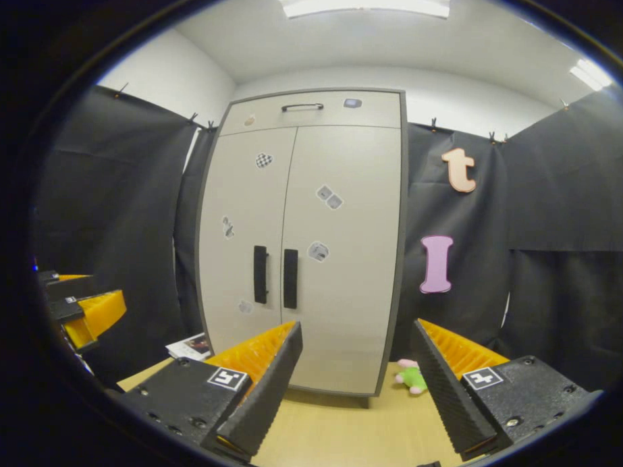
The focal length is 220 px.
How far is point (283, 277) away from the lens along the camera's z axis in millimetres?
496

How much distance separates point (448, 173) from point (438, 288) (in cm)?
69.1

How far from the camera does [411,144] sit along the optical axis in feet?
3.314

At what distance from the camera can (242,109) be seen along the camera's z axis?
562 millimetres

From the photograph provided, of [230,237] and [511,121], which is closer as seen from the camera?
[230,237]

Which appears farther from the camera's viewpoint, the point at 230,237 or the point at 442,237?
the point at 442,237

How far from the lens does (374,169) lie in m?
0.450

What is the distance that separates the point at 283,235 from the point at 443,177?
0.925m

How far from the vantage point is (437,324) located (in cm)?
91.0

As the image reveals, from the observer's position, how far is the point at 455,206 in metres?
0.916

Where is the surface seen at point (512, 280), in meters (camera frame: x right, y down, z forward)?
(1.032, 0.277, 0.735)

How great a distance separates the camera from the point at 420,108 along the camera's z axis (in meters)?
1.013

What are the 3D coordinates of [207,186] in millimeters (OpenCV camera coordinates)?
(-297, -147, 545)

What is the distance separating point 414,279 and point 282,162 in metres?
0.862

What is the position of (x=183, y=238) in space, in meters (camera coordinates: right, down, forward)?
(-0.758, 0.024, 1.104)

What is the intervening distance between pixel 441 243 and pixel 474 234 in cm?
21.4

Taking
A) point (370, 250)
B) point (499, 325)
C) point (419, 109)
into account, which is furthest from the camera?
point (419, 109)

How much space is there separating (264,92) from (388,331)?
187.0cm

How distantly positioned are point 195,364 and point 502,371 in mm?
143

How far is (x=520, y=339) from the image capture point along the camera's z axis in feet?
1.836

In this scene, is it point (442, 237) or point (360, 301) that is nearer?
point (360, 301)

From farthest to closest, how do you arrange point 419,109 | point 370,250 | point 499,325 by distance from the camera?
point 419,109 → point 499,325 → point 370,250

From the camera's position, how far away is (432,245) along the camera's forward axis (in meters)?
0.925
